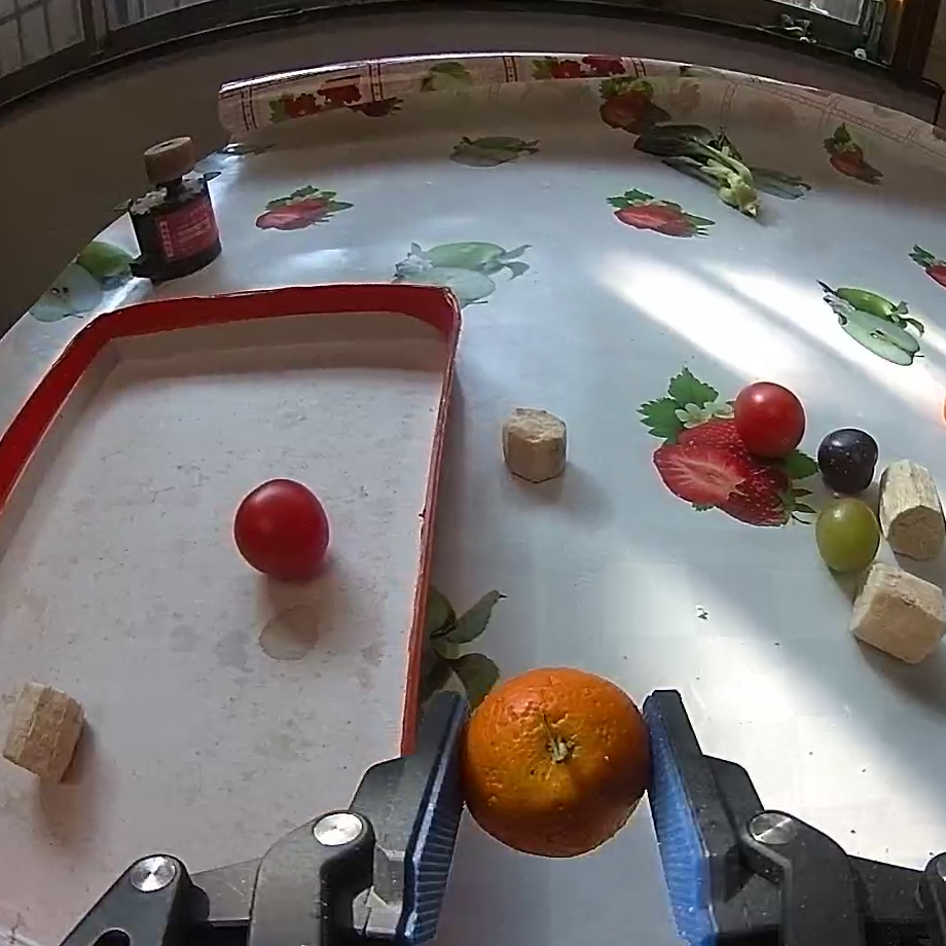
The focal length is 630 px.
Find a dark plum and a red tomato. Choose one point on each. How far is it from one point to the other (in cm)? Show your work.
Dark plum: pixel (847, 460), depth ≈ 24.1 cm
Red tomato: pixel (772, 422), depth ≈ 24.4 cm
Difference across the image ≈ 3.6 cm
Depth difference = 24.4 - 24.1 = 0.3 cm
Total distance = √(difference across the image² + depth difference²) = √(3.6² + 0.3²) = 3.6 cm
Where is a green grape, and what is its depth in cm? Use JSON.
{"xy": [847, 536], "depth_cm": 21.2}
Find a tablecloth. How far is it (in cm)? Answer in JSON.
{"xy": [587, 301], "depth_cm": 32.9}
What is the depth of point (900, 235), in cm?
47.0
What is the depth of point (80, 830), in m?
0.140
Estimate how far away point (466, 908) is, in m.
0.148
